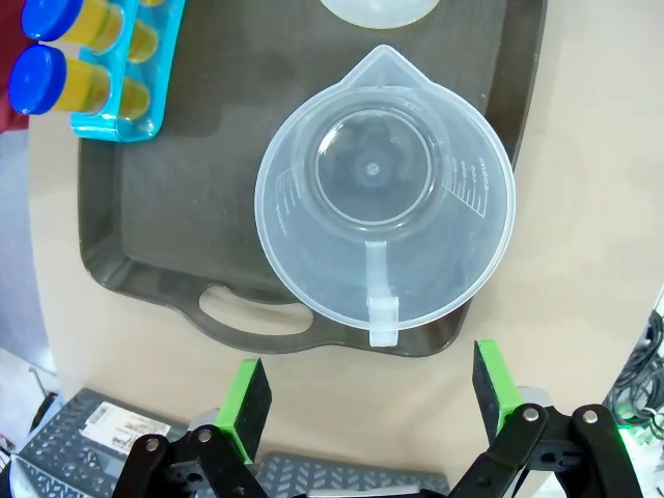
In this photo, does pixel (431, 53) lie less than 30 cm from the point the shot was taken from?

Yes

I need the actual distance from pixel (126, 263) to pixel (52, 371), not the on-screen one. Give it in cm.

~204.1 cm

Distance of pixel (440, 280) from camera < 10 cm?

No

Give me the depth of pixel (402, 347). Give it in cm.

~26.2 cm

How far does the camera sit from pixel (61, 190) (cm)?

~25.8 cm

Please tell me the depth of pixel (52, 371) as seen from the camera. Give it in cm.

~160.4 cm

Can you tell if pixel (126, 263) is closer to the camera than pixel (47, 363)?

Yes

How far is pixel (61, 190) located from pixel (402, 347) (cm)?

~30.5 cm

